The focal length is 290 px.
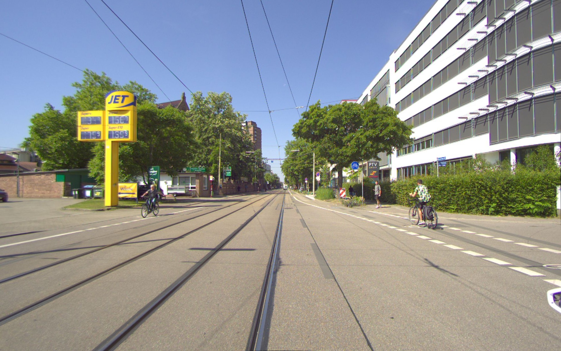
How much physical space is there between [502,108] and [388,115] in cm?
838

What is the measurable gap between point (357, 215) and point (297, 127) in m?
19.8

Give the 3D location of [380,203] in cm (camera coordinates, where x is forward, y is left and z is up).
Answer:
(1895, -645, -163)

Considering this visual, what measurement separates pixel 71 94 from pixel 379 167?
49792 mm

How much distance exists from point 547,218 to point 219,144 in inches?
1988

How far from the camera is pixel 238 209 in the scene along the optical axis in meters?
16.1

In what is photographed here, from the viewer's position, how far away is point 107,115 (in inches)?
800

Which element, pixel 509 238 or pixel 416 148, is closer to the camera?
pixel 509 238

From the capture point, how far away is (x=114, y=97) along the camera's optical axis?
66.1 feet

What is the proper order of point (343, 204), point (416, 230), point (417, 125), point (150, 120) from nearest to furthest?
point (416, 230) < point (343, 204) < point (150, 120) < point (417, 125)

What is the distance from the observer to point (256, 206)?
705 inches

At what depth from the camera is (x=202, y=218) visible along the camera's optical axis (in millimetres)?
11394

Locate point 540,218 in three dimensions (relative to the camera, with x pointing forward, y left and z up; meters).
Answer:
(10.63, -9.51, -1.45)

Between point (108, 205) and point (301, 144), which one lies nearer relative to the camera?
point (108, 205)

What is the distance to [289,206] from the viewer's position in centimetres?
1782

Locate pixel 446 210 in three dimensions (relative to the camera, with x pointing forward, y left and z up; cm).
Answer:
(1397, -798, -153)

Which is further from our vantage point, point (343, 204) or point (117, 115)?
point (117, 115)

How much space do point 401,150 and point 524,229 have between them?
34108mm

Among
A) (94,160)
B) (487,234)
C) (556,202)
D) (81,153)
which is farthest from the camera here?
(81,153)

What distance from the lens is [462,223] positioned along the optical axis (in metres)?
9.70

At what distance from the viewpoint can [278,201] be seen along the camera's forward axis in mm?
22673

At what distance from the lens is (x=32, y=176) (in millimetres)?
36800

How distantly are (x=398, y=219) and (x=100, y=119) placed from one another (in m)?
20.4
